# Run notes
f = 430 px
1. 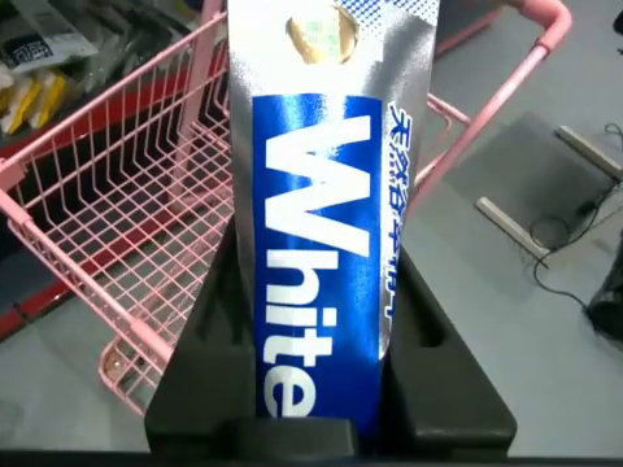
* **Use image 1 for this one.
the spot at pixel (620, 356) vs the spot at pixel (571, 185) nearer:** spot at pixel (620, 356)
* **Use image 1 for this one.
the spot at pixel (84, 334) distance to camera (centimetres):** 102
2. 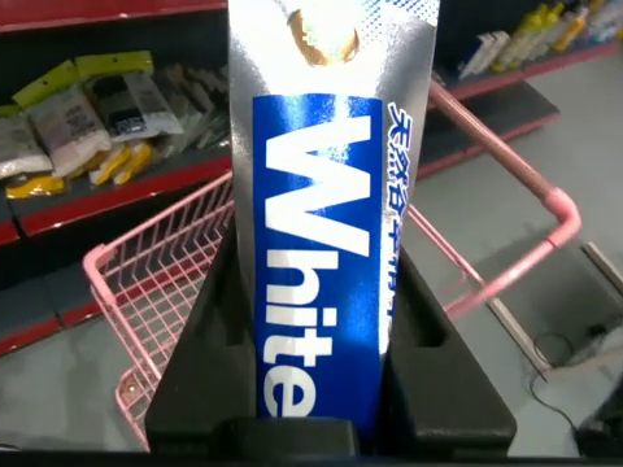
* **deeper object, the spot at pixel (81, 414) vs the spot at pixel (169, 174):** spot at pixel (81, 414)
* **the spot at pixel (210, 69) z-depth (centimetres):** 107
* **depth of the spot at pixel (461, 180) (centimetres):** 201
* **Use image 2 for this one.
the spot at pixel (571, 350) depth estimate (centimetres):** 170
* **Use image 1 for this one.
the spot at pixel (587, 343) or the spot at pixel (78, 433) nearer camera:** spot at pixel (78, 433)
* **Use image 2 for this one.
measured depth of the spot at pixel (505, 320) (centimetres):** 162
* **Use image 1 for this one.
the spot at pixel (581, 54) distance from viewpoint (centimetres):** 241
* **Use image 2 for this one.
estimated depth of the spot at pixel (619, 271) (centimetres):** 205
